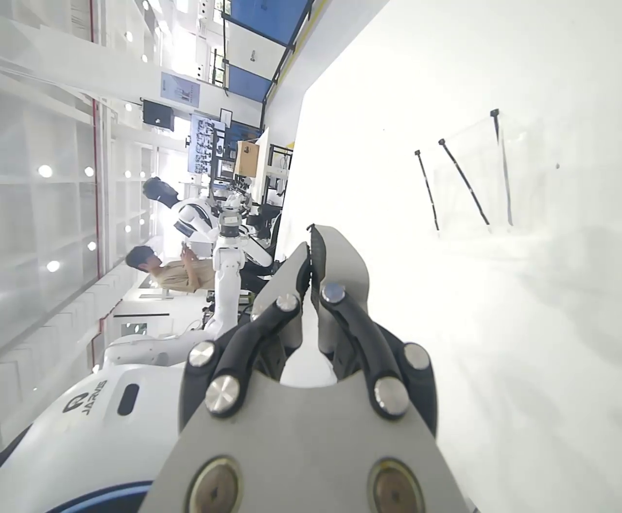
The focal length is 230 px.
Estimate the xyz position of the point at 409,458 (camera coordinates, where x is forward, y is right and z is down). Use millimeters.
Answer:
(49, 21, 48)

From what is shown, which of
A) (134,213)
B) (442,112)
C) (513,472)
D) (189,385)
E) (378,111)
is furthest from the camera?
(134,213)

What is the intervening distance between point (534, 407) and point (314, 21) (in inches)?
140.64

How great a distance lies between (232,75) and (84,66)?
8.046 ft

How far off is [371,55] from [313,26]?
303.4 centimetres

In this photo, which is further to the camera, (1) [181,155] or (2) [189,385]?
(1) [181,155]

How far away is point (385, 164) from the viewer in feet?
1.148

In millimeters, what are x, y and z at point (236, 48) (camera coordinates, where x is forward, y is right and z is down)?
(3478, -1251, -3146)

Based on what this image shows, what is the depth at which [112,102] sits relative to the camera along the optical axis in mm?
4520

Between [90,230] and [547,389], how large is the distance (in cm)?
707.0

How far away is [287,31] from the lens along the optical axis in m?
2.977

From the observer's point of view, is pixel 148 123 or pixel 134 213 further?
pixel 134 213

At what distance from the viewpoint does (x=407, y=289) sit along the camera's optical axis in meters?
0.280

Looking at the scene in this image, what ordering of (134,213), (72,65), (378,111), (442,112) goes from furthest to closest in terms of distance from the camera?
1. (134,213)
2. (72,65)
3. (378,111)
4. (442,112)

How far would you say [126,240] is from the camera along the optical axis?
5628 millimetres

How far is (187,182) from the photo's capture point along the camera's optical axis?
5.089 metres

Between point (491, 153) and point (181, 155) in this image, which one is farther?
point (181, 155)

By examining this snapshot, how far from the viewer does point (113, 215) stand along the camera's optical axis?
513.7cm

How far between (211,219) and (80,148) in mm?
5203

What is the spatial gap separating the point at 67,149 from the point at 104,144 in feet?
2.005

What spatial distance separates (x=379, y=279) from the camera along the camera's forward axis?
331mm

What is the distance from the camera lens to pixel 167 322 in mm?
5458

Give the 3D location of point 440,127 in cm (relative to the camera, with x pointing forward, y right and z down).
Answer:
(26.5, 15.2, -14.2)
